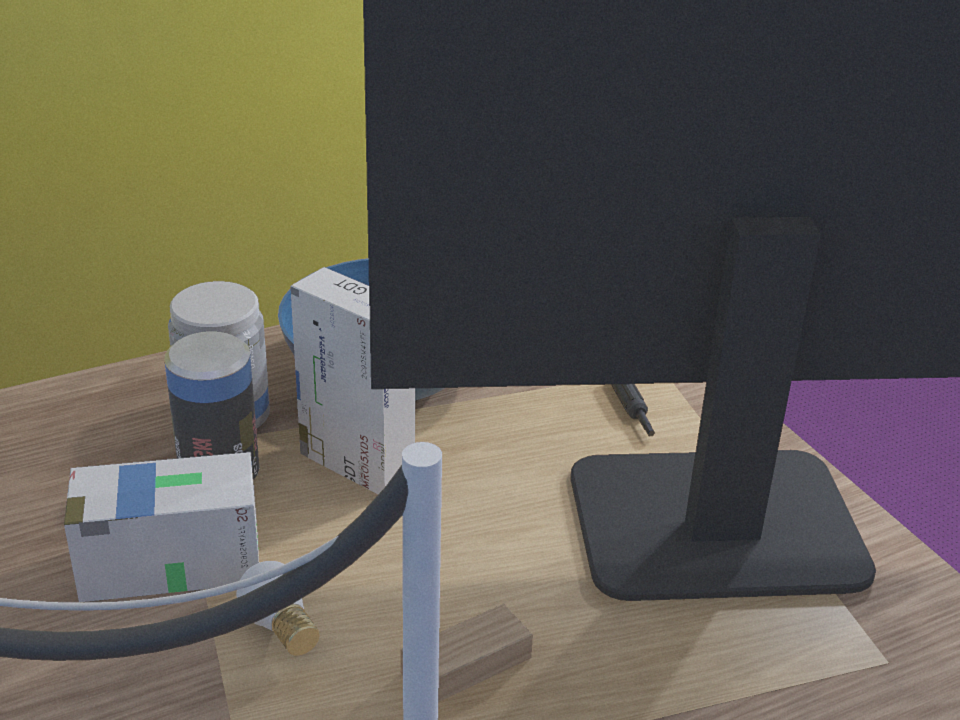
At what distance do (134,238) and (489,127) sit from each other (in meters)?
0.696

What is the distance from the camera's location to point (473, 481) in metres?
1.080

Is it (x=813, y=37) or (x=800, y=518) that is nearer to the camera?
(x=813, y=37)

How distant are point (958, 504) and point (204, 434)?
1.905 meters

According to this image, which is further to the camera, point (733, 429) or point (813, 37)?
point (733, 429)

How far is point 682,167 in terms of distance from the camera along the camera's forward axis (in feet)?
2.819

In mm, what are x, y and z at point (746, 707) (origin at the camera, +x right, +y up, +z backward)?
(182, -238, -885)

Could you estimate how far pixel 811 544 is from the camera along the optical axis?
1.011 m

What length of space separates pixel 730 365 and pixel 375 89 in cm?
31.8

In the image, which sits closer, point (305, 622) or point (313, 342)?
point (305, 622)

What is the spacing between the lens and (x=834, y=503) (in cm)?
105.4

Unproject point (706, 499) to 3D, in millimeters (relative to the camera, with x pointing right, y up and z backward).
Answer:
(173, -106, -987)

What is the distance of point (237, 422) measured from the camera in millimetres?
1021

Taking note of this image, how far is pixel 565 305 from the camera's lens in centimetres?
91.2

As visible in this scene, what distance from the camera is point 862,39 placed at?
820 mm

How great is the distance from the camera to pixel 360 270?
1245mm

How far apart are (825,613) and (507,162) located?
0.414 metres
